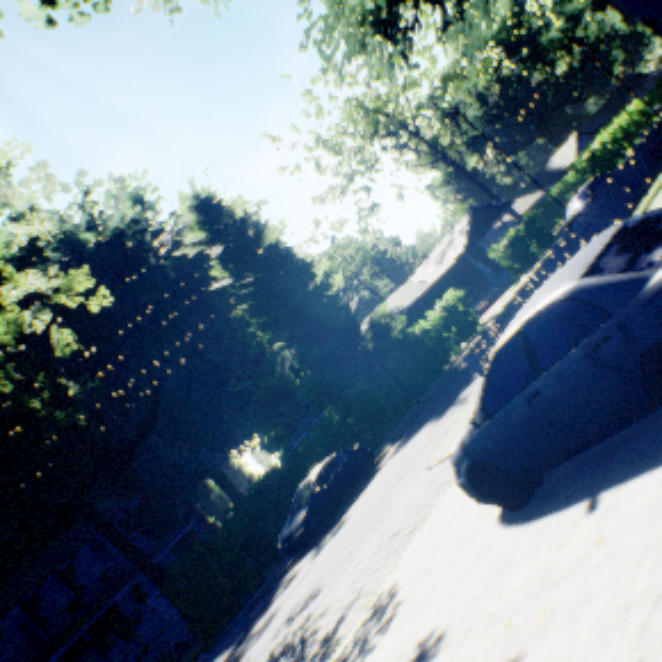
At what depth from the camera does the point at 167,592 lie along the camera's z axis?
27.0 m

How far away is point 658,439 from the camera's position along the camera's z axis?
6.67 m

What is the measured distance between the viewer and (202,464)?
6959cm

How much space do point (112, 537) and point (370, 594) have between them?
2077 cm

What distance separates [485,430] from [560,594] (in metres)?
2.51

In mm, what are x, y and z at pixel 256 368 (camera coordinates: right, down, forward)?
(-7489, 3703, 75179)

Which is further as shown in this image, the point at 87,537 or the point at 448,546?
the point at 87,537

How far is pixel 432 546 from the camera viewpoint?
1068 centimetres

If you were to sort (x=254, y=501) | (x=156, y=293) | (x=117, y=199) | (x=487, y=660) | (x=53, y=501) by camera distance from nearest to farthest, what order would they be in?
(x=487, y=660) < (x=254, y=501) < (x=156, y=293) < (x=53, y=501) < (x=117, y=199)

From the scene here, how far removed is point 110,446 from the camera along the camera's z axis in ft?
195

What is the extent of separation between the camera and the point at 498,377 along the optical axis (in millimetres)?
7809

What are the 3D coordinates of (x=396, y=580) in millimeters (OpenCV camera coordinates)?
(972, 3652, 10911)

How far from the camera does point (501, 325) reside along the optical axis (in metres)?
16.5

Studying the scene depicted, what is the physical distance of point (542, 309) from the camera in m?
7.04

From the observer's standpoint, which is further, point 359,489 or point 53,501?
point 53,501

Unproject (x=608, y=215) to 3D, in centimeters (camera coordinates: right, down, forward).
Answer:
(849, -355, 2195)

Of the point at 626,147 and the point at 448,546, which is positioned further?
the point at 626,147

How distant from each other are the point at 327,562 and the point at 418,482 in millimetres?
3844

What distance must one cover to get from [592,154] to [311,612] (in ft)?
182

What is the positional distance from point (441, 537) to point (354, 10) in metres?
17.6

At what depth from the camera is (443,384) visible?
1284 inches

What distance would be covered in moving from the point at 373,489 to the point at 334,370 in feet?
67.8

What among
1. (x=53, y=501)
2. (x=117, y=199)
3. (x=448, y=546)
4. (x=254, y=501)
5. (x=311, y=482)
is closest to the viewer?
(x=448, y=546)
